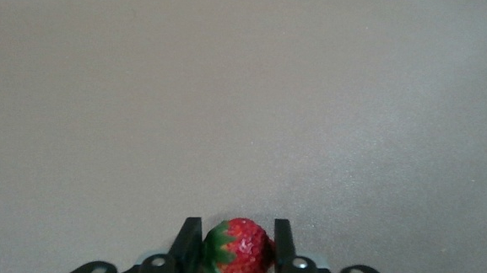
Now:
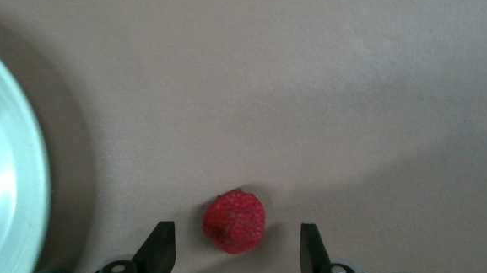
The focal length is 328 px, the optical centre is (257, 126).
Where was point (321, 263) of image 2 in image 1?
on the gripper
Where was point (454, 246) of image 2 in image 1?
out of view
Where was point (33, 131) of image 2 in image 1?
out of view
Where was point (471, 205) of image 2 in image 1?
out of view
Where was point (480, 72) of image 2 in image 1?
[471, 266]
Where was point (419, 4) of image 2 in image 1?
[389, 202]
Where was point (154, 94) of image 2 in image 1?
out of view
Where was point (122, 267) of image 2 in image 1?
on the gripper
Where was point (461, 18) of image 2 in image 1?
[433, 210]
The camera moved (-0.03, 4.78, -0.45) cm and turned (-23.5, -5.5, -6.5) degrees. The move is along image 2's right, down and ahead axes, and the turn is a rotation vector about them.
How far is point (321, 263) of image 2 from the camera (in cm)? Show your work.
In image 1: it moves with the camera, so can't triangulate
Depth: about 12.0 cm
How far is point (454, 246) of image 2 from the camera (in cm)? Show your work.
In image 1: out of view, so can't triangulate
Depth: about 18.6 cm
